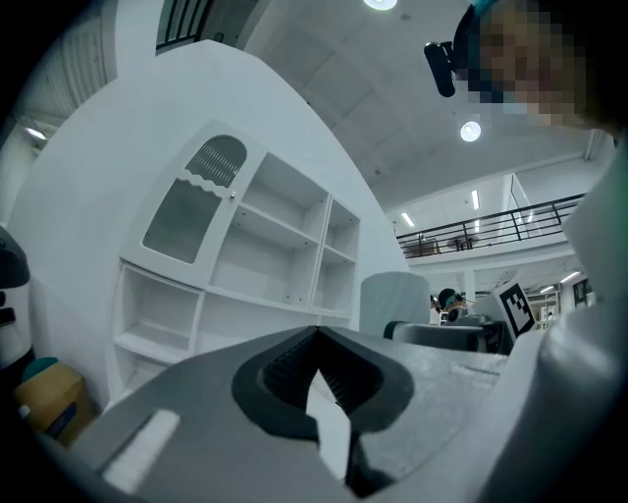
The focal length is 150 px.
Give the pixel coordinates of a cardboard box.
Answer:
[44,407]

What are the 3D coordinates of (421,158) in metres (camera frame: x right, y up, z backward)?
(3.091, 2.699, -3.333)

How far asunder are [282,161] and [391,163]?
454.0 centimetres

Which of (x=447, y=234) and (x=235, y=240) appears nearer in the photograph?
(x=235, y=240)

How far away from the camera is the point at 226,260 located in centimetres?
63.9

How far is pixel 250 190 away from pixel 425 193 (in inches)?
176.98

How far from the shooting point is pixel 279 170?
688 mm

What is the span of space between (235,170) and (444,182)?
15.831 ft

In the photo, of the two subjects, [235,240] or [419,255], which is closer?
[235,240]

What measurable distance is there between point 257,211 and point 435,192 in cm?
457.2

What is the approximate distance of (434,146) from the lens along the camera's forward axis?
289.0cm

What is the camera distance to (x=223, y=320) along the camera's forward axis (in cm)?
59.5

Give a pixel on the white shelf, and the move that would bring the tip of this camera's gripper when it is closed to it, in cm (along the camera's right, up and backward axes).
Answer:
(265, 250), offset (-27.4, 6.1, -66.2)

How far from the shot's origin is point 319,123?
1.288 meters

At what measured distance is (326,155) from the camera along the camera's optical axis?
1232mm

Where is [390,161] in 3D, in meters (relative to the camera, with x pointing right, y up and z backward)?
(2.226, 2.668, -3.722)

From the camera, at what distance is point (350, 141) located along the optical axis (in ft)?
11.423

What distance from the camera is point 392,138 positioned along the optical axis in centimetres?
308.6

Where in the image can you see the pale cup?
(392, 294)

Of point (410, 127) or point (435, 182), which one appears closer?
point (410, 127)
